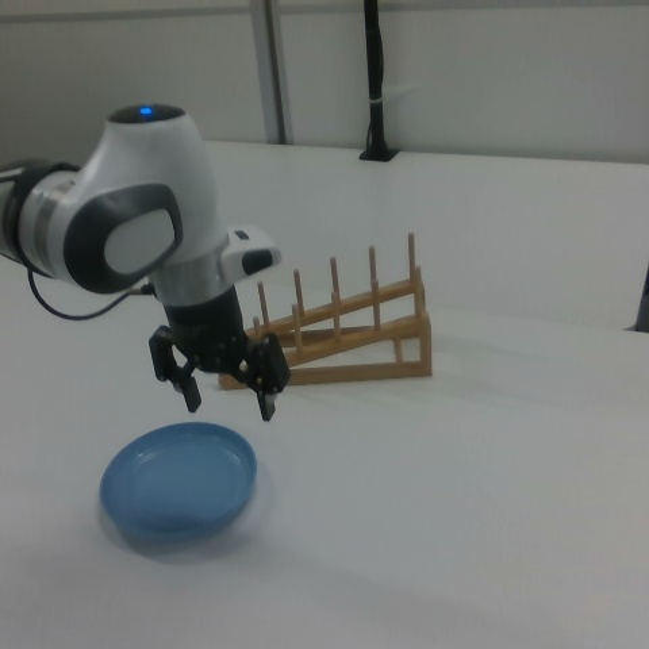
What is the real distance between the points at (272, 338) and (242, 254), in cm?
9.8
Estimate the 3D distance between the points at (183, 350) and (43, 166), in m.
0.238
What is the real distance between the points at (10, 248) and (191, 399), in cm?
27.4
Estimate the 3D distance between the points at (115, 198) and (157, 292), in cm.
13.7
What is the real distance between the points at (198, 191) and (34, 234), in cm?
14.5
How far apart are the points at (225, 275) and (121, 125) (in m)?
0.169
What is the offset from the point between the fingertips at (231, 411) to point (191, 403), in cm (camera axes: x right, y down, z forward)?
-4.5, -0.9, 0.4
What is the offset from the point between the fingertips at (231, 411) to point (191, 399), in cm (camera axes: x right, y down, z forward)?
-4.5, -1.3, 0.3
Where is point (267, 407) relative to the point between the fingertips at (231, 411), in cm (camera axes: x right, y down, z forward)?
3.8, -0.8, -3.6
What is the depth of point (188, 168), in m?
0.710
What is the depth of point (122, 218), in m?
0.663
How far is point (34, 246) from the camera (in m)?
0.692
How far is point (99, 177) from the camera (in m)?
0.673
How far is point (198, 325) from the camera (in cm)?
79.4
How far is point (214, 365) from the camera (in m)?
0.854
